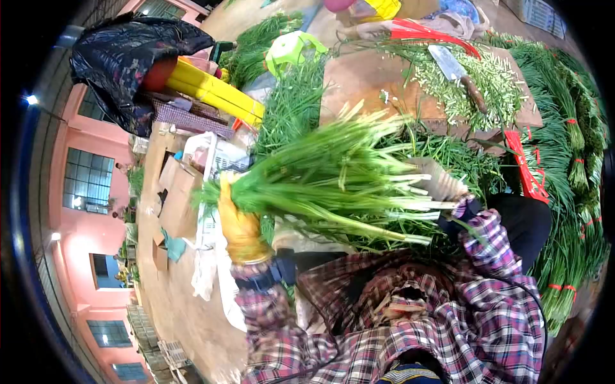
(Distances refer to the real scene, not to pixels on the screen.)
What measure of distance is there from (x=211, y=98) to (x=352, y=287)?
1.010 metres

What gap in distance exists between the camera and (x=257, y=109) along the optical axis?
1.054 m

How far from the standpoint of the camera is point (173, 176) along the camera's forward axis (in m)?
0.865

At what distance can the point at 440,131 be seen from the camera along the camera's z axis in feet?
1.553

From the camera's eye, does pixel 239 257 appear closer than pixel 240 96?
Yes

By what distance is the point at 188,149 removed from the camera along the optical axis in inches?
42.39

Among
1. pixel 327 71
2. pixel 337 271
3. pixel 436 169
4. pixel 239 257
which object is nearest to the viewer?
pixel 239 257

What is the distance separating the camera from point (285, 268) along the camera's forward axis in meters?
0.308

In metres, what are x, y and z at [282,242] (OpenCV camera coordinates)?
(-0.079, 0.113, 0.446)

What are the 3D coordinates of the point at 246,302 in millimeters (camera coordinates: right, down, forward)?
(-112, 174, 267)

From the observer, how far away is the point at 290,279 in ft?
1.044

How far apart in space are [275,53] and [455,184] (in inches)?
45.49

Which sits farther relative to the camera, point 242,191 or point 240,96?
point 240,96

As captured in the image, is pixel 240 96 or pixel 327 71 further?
pixel 240 96

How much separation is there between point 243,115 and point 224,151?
244 mm

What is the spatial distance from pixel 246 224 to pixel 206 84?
2.816ft

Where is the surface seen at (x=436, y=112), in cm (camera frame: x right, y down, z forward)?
(33.2, -22.8, 43.9)

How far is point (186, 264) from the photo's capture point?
5.052 ft

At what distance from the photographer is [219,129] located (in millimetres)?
840

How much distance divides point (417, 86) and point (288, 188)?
501 millimetres

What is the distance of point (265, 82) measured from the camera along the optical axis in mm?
1308

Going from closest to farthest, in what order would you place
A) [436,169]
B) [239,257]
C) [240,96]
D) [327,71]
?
[239,257]
[436,169]
[327,71]
[240,96]

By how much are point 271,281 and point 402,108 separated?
1.716 feet
